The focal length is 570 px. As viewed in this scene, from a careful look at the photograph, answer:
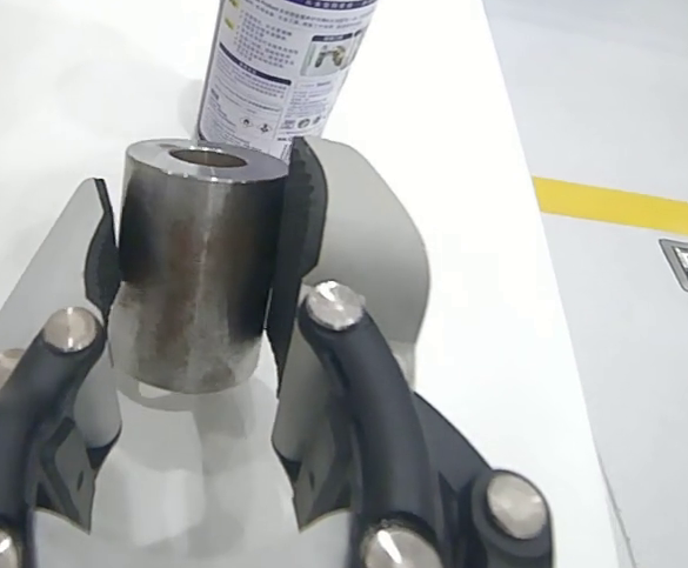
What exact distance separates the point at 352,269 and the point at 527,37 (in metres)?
1.656

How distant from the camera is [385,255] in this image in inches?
4.15

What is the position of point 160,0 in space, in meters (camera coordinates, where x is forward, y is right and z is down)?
(0.244, -0.085, -0.129)

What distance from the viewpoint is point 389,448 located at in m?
0.082

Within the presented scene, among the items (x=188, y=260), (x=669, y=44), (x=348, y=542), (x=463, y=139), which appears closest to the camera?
(x=348, y=542)

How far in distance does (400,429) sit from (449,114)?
19.6 centimetres

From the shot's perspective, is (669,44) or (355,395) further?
(669,44)

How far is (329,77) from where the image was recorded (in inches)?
6.62

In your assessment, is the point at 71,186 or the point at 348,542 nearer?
the point at 348,542

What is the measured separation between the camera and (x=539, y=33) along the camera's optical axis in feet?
5.187

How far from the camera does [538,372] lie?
0.200 m

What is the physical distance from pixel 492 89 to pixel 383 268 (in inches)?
7.82

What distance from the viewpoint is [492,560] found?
0.273 ft

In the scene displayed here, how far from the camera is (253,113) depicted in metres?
0.175

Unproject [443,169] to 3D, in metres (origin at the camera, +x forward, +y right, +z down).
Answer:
(0.234, 0.038, -0.042)

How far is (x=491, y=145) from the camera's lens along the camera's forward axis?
251 millimetres

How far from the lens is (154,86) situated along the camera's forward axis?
0.215 m

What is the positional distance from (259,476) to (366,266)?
85mm

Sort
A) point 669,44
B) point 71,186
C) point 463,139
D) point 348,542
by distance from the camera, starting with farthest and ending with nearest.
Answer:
point 669,44 > point 463,139 > point 71,186 > point 348,542

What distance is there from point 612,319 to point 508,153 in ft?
3.108

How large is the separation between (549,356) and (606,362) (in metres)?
0.923

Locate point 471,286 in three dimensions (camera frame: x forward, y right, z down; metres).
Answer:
(0.209, 0.041, 0.002)
